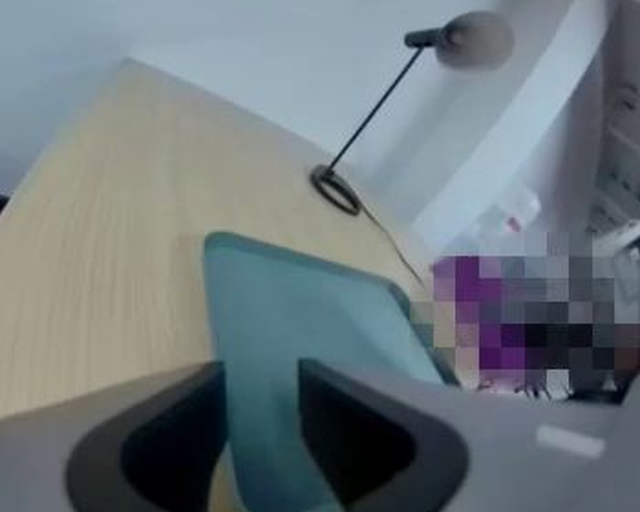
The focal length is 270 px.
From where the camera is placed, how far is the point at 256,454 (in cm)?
14.8

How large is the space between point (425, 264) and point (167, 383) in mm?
725

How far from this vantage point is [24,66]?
37.0cm

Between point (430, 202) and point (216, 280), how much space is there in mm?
1193

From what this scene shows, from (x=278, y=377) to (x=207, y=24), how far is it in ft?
2.903

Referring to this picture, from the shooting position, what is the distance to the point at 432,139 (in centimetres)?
123.8

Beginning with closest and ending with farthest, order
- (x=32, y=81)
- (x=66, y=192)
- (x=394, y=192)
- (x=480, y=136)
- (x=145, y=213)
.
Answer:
(x=66, y=192) < (x=145, y=213) < (x=32, y=81) < (x=480, y=136) < (x=394, y=192)

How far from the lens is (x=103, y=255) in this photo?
0.158m

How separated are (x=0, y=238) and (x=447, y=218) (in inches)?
61.04

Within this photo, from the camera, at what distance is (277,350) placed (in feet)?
0.711

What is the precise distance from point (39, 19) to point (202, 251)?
866mm

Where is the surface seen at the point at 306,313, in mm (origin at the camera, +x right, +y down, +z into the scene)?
(-12, 57, 276)

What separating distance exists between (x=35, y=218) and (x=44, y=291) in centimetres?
6.8

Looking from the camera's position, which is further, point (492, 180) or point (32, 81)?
point (492, 180)

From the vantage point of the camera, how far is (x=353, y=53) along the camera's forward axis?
0.849 m

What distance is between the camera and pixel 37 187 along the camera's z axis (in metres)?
0.142

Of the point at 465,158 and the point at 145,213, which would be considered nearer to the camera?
the point at 145,213

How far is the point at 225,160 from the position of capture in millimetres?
415

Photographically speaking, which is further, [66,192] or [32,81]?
[32,81]

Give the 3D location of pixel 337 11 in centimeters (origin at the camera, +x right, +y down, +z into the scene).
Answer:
(10.7, -78.0, 71.8)

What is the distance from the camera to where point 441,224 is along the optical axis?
140.3 cm

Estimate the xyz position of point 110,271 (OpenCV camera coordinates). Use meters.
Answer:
(-0.144, 0.014, 0.156)

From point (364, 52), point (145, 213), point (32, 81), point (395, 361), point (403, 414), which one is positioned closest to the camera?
point (403, 414)
